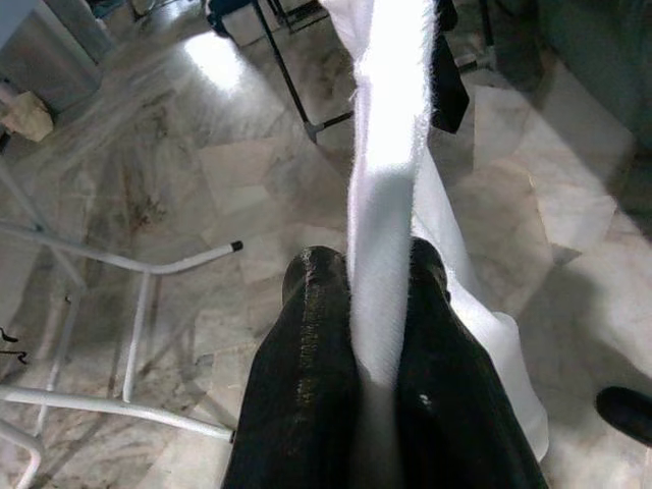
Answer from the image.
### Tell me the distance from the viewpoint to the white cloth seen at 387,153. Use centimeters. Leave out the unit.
6.0

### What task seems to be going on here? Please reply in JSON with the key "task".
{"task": "handling a white cloth with a gripper"}

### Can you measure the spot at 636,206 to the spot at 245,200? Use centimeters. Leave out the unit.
90.1

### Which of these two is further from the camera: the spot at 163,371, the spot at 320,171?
spot at 320,171

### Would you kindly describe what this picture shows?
Two dark gripper fingers hold a piece of white fabric above a marble-like floor, with a white tubular frame on the left and dark metal legs in the background.

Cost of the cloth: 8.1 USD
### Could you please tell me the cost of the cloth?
The cloth costs 8.1 USD.

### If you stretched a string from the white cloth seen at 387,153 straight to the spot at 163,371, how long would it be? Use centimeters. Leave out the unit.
100.1

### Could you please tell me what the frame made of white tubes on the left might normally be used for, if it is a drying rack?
Hanging laundry to dry

